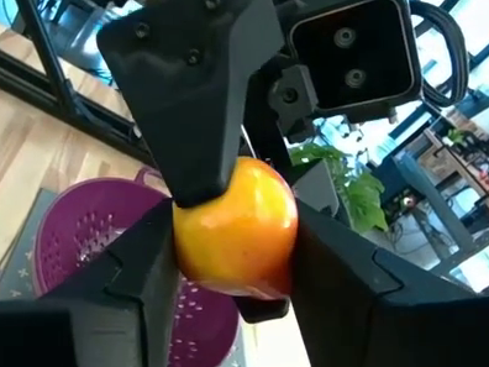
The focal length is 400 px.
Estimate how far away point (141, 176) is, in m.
0.67
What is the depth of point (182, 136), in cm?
9.7
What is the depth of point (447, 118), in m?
3.71
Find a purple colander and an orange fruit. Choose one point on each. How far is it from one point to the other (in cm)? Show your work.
Purple colander: pixel (63, 232), depth ~ 26.4 cm
Orange fruit: pixel (237, 234), depth ~ 8.5 cm
Difference across the image ~ 10.4 cm
Depth difference = 26.4 - 8.5 = 17.9 cm
Straight-line distance = sqrt(difference across the image**2 + depth difference**2) = sqrt(10.4**2 + 17.9**2) = 20.7 cm
